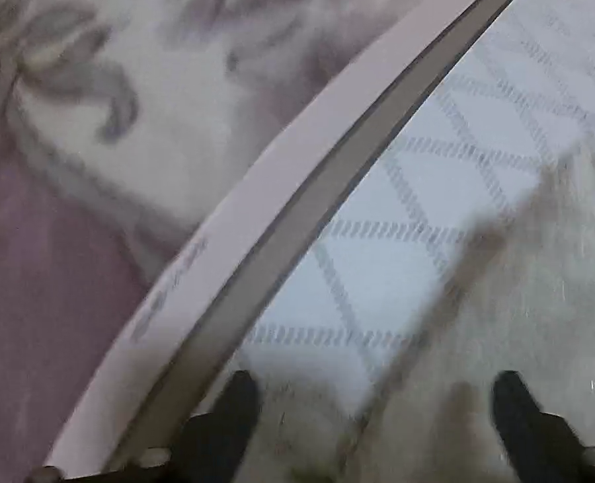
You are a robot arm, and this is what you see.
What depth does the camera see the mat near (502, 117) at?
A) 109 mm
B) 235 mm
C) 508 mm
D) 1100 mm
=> B)
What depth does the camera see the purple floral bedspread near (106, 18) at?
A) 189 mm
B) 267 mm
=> B)
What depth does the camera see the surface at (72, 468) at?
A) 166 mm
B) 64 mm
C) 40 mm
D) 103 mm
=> A)
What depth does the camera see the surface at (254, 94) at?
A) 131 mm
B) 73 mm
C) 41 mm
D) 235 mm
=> D)
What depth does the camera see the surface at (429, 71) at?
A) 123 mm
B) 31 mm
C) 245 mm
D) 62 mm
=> C)
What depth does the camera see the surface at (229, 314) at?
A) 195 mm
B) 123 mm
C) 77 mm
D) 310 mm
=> A)
